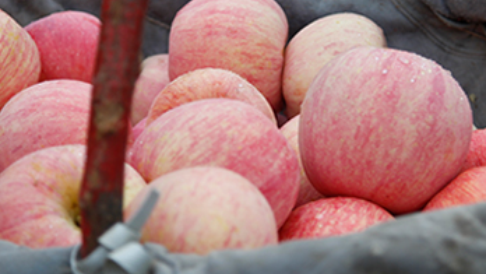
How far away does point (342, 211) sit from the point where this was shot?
Roughly 0.440m from the viewpoint.

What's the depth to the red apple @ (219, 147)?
Its depth is about 0.424m.

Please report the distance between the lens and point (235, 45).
Depth: 0.554m.

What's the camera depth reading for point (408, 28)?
Maybe 0.625m.

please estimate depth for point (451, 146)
About 0.456m.

